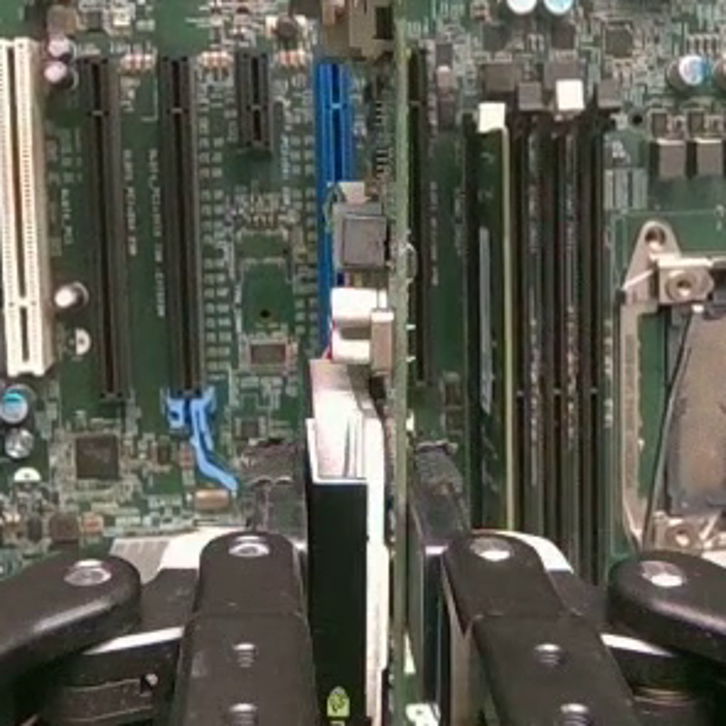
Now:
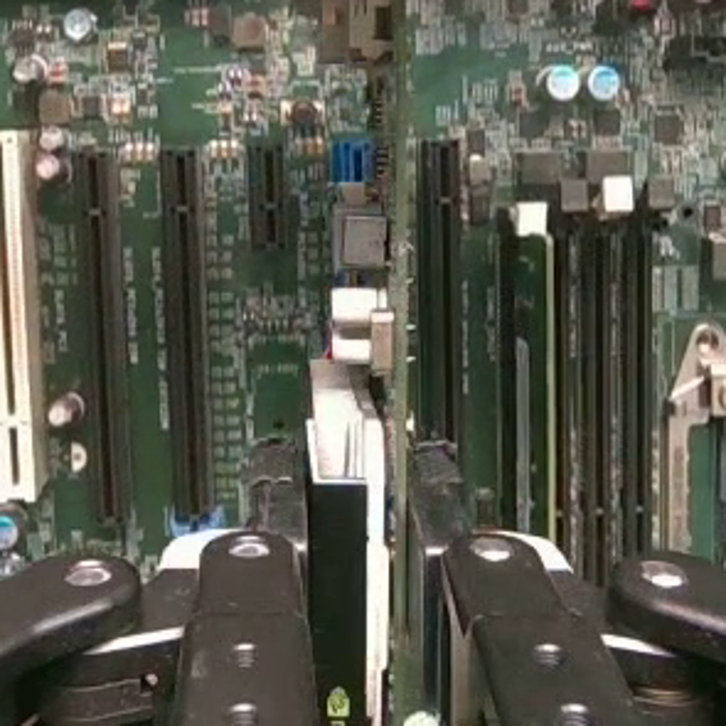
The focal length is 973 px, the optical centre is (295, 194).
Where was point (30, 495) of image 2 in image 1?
[39, 370]
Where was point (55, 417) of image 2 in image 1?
[61, 300]
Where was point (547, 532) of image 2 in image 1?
[509, 411]
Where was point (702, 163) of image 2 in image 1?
[650, 74]
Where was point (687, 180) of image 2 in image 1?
[637, 90]
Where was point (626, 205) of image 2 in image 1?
[577, 105]
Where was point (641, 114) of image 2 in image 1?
[593, 29]
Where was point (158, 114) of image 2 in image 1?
[155, 27]
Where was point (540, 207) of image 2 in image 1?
[498, 106]
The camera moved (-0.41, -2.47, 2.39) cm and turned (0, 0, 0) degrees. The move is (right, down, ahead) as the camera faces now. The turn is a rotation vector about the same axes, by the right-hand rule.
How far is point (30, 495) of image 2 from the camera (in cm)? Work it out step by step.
In image 1: (39, 370)
Lens distortion: small
With the camera's turn undone = (39, 370) rotated by (0, 0, 0) degrees = (39, 370)
Parallax in y = 370 - 495 = -125 px
Pixels from centre = 370 - 194 = 176 px
Depth = (focal length · move down - pixels from centre · move ahead) / parallax = (973 · (-2.47) - 176 · 2.39) / (-125) = (-2403.31 - 420.64) / (-125) = -2823.95 / (-125) = 22.6 cm
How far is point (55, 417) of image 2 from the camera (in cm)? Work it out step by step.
In image 1: (61, 300)
Lens distortion: small
With the camera's turn undone = (61, 300) rotated by (0, 0, 0) degrees = (61, 300)
Parallax in y = 300 - 417 = -117 px
Pixels from centre = 300 - 194 = 106 px
Depth = (focal length · move down - pixels from centre · move ahead) / parallax = (973 · (-2.47) - 106 · 2.39) / (-117) = (-2403.31 - 253.34) / (-117) = -2656.65 / (-117) = 22.7 cm
